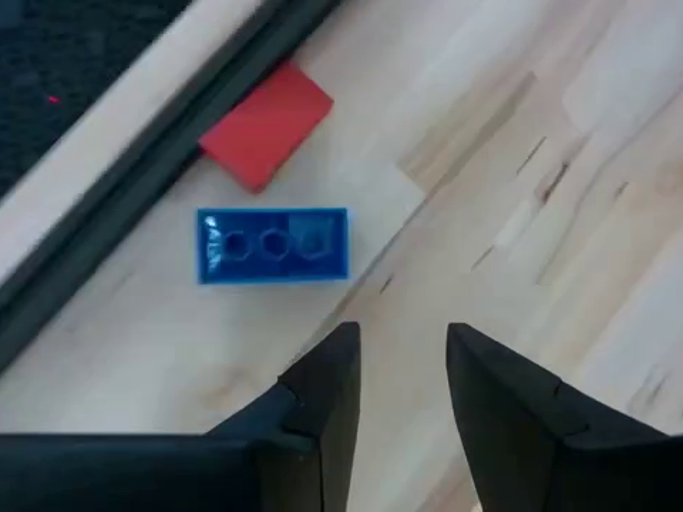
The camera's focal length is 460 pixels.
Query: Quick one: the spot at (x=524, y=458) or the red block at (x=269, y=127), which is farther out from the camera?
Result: The red block at (x=269, y=127)
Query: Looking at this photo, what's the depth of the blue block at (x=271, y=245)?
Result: 0.201 meters
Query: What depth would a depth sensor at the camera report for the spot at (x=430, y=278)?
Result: 0.237 meters
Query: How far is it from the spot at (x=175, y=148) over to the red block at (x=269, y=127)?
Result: 0.040 meters
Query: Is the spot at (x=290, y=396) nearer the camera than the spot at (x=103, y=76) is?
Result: Yes
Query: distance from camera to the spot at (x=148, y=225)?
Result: 0.208 meters
